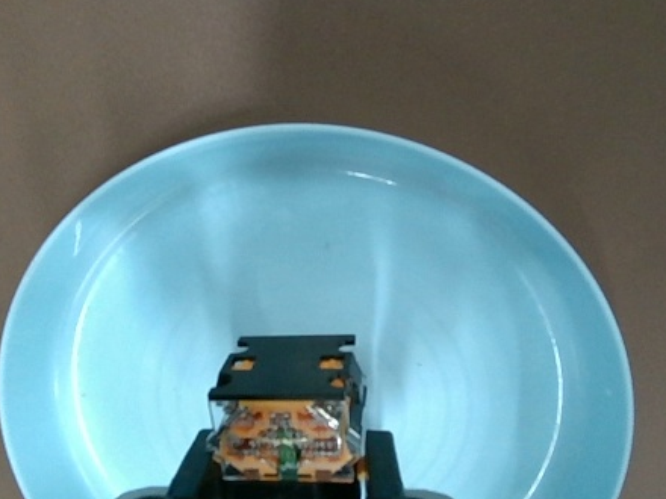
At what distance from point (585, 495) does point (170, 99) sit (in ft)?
0.55

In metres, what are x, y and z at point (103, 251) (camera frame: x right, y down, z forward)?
(-0.066, 0.001, 0.168)

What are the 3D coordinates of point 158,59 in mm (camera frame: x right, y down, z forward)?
(-48, -52, 161)

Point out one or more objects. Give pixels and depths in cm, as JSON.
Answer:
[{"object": "orange switch", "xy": [291, 425], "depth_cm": 13.1}, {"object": "blue plate", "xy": [492, 331], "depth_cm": 17.2}]

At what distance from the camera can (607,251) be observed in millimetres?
169

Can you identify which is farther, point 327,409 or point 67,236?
point 67,236

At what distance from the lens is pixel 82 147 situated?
16.9 cm

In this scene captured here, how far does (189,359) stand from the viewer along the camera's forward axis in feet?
0.59

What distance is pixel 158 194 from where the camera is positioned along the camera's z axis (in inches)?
6.37

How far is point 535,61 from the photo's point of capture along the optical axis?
0.15 metres

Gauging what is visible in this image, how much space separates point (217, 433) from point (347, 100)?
9.3cm

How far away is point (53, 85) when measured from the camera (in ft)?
0.54

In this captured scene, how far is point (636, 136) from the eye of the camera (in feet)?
0.52

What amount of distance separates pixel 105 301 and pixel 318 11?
10.3cm

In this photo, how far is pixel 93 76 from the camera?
163mm

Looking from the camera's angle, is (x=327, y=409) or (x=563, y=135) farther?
(x=563, y=135)

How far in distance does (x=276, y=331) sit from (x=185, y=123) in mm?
66
